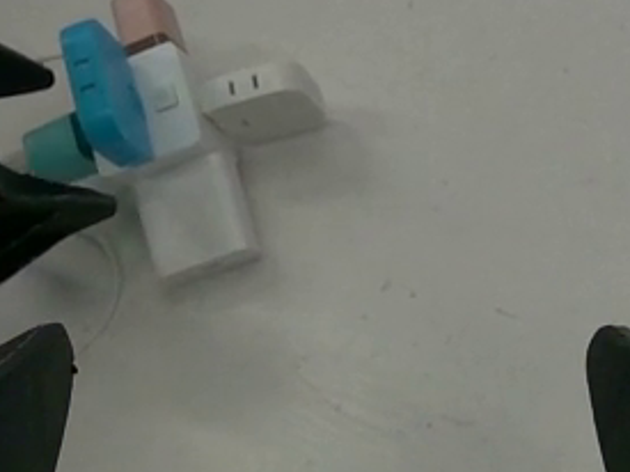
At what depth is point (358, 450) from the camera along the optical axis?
429 millimetres

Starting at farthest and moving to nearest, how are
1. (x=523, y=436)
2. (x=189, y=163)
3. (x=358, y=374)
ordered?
(x=189, y=163) → (x=358, y=374) → (x=523, y=436)

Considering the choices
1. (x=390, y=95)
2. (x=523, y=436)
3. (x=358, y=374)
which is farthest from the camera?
(x=390, y=95)

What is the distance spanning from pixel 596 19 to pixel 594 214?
0.408 ft

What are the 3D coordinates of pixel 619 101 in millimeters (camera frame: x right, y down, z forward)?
(161, -71, 473)

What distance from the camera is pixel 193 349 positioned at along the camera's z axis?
18.85 inches

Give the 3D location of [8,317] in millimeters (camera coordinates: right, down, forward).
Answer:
(-177, 47, 524)

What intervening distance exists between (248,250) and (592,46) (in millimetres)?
219

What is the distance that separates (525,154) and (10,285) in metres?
0.305

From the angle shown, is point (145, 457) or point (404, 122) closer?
point (145, 457)

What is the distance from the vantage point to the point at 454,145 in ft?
1.609

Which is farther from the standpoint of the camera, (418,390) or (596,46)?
(596,46)

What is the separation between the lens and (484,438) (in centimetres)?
41.3

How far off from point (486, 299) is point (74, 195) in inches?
8.19

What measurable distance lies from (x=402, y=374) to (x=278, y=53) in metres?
0.224

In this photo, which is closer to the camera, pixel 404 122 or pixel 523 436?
pixel 523 436

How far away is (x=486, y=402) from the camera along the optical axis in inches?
16.56

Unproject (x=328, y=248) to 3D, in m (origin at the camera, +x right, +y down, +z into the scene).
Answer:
(0.008, 0.007, 0.484)

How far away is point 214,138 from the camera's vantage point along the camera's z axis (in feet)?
1.561

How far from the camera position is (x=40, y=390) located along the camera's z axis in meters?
0.135

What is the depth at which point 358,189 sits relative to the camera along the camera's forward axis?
495mm

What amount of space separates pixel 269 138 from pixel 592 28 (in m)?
0.192

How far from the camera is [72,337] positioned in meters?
0.504
